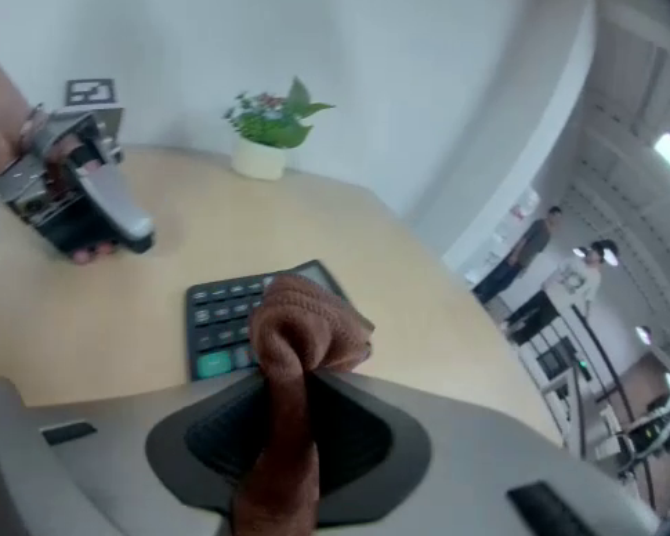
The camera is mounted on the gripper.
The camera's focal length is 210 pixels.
Question: I need the actual distance from pixel 373,301 to pixel 399,177, not the on-screen one.
1) 765 mm
2) 259 mm
3) 445 mm
Answer: 1)

Question: Please determine whether pixel 249,104 is closer to the camera than pixel 439,249.
1) No
2) Yes
Answer: 2)

Question: Given 82 mm, is pixel 196,355 nearer the camera than that?
1) Yes
2) No
Answer: 2)

Question: How far is pixel 171,332 located from pixel 417,91?
1) 451 mm
2) 938 mm
3) 1950 mm
Answer: 2)

Question: Pixel 399,177 and pixel 171,332: which of them is farther from the lens?
1) pixel 171,332
2) pixel 399,177
Answer: 2)

Question: Give the depth of pixel 417,91 relative to the camera.
1) 598 mm
2) 300 mm
Answer: 1)

Question: depth from camera for pixel 373,301
1) 312 mm
2) 664 mm
Answer: 1)

Question: Distance between pixel 439,249 and pixel 196,355 please
1) 735 mm
2) 1230 mm
Answer: 2)

